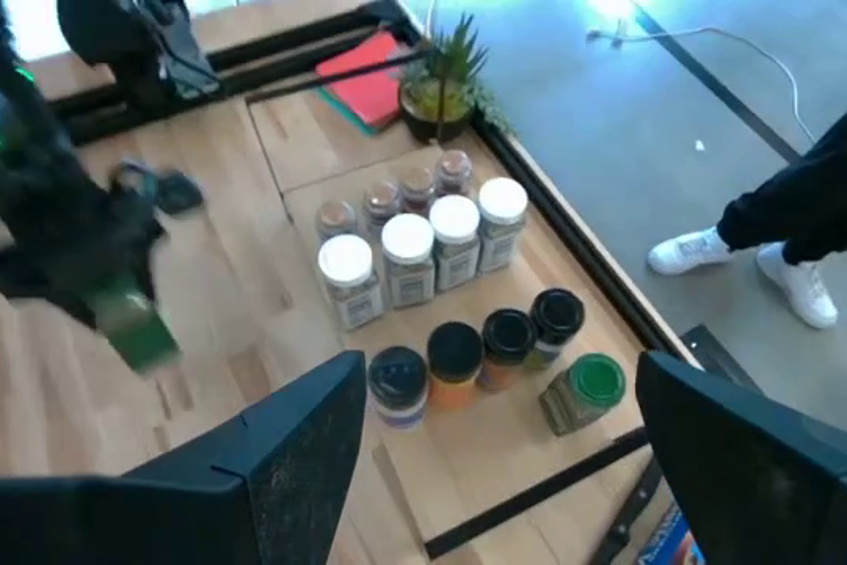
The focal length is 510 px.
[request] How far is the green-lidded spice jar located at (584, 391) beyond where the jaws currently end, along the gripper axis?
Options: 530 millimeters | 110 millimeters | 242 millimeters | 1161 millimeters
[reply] 242 millimeters
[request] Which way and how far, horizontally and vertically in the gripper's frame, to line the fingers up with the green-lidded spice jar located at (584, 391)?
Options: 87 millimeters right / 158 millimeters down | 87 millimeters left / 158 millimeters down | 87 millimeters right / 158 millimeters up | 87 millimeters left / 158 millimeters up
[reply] 87 millimeters right / 158 millimeters down
